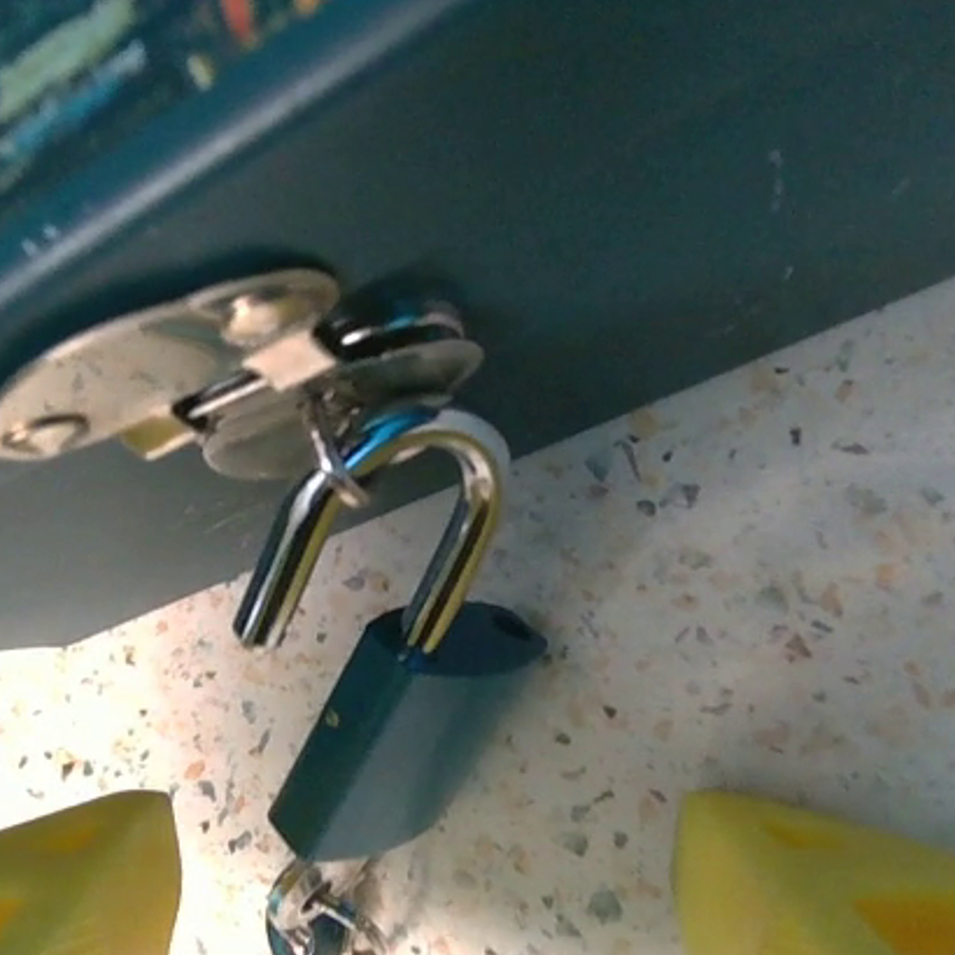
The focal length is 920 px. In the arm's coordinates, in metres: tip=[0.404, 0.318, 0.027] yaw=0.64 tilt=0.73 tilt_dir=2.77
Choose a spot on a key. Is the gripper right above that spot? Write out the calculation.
Key: pixel (322, 928)
Where the gripper would land: (424, 837)
Offset right in the image: about -0.019 m
Offset up in the image: about -0.014 m
Image right, in the arm's axes = (cos(yaw), sin(yaw)) = (cos(0.64), sin(0.64)) = (0.802, 0.597)
Image up, in the arm's axes = (-sin(yaw), cos(yaw)) = (-0.597, 0.802)
Move = offset right * image right + offset up * image up = -0.019 * (0.802, 0.597) + (-0.014) * (-0.597, 0.802) = (-0.007, -0.023) m
Goal = tip + move = (0.404, 0.318) + (-0.007, -0.023) = (0.397, 0.295) m
Distance to move = sqrt((-0.007)^2 + (-0.023)^2) = 0.024 m
Lined up (within 0.02 m)? 0.024 >= 0.02, so no
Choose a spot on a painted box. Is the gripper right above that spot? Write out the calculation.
Painted box: pixel (781, 187)
Where the gripper would land: (424, 837)
Offset right in the image: about 0.039 m
Offset up in the image: about 0.049 m
Image right, in the arm's axes = (cos(yaw), sin(yaw)) = (cos(0.64), sin(0.64)) = (0.802, 0.597)
Image up, in the arm's axes = (-sin(yaw), cos(yaw)) = (-0.597, 0.802)
Move = offset right * image right + offset up * image up = 0.039 * (0.802, 0.597) + 0.049 * (-0.597, 0.802) = (0.002, 0.063) m
Goal = tip + move = (0.404, 0.318) + (0.002, 0.063) = (0.406, 0.381) m
Distance to move = sqrt(0.002^2 + 0.063^2) = 0.063 m
Lined up (within 0.02 m)? 0.063 >= 0.02, so no
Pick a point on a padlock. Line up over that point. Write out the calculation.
Padlock: pixel (397, 746)
Where the gripper would land: (424, 837)
Offset right in the image: about 0.001 m
Offset up in the image: about 0.010 m
Image right, in the arm's axes = (cos(yaw), sin(yaw)) = (cos(0.64), sin(0.64)) = (0.802, 0.597)
Image up, in the arm's axes = (-sin(yaw), cos(yaw)) = (-0.597, 0.802)
Move = offset right * image right + offset up * image up = 0.001 * (0.802, 0.597) + 0.010 * (-0.597, 0.802) = (-0.005, 0.009) m
Goal = tip + move = (0.404, 0.318) + (-0.005, 0.009) = (0.399, 0.327) m
Distance to move = sqrt((-0.005)^2 + 0.009^2) = 0.010 m
Lined up to begin with (within 0.02 m)? 0.010 < 0.02, so yes
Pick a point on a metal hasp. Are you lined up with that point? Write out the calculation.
Metal hasp: pixel (210, 373)
Where the gripper would land: (424, 837)
Offset right in the image: about 0.009 m (measured in the arm's xy plane; from this camera angle, the point appears left of the landing spot)
Offset up in the image: about 0.036 m
Image right, in the arm's axes = (cos(yaw), sin(yaw)) = (cos(0.64), sin(0.64)) = (0.802, 0.597)
Image up, in the arm's axes = (-sin(yaw), cos(yaw)) = (-0.597, 0.802)
Move = offset right * image right + offset up * image up = 0.009 * (0.802, 0.597) + 0.036 * (-0.597, 0.802) = (-0.014, 0.034) m
Goal = tip + move = (0.404, 0.318) + (-0.014, 0.034) = (0.390, 0.352) m
Distance to move = sqrt((-0.014)^2 + 0.034^2) = 0.037 m
Lined up (within 0.02 m)? 0.037 >= 0.02, so no
